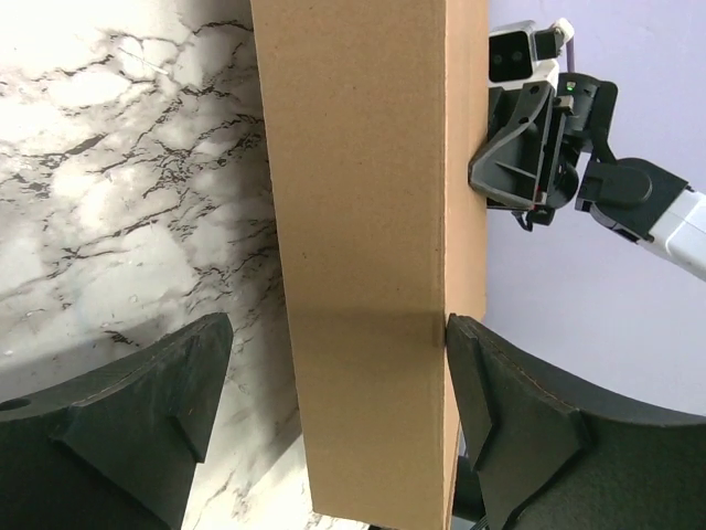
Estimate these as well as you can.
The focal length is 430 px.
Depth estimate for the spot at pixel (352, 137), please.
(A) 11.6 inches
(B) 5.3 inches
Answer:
(B)
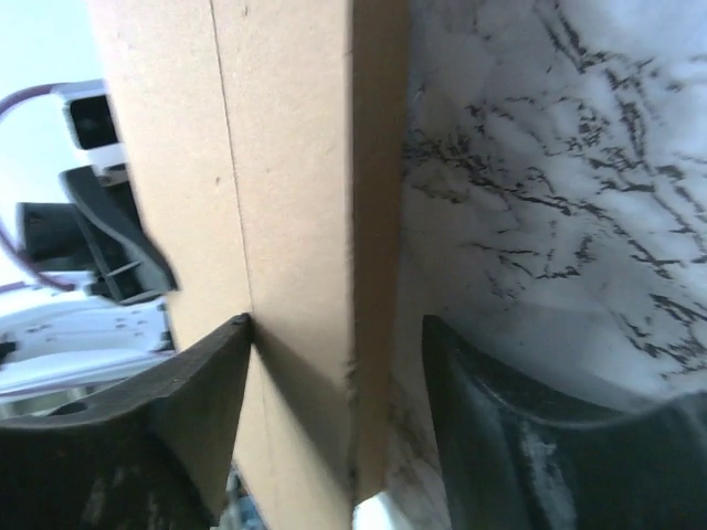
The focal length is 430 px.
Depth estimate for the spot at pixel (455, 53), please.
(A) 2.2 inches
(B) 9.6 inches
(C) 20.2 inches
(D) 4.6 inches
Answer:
(D)
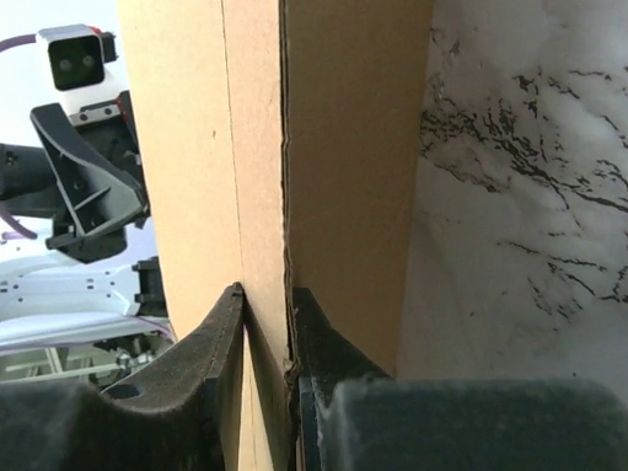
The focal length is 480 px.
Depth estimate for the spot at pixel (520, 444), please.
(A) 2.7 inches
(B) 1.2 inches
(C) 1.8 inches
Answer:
(B)
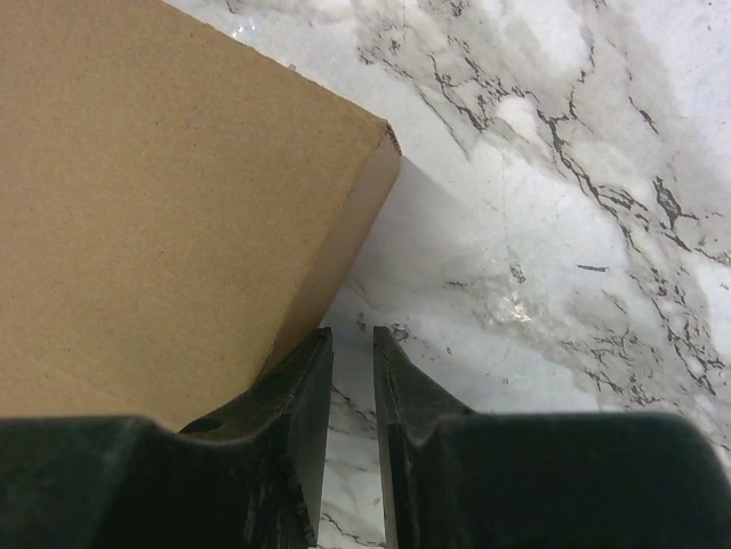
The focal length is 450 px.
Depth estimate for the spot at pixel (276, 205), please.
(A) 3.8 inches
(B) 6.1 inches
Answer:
(A)
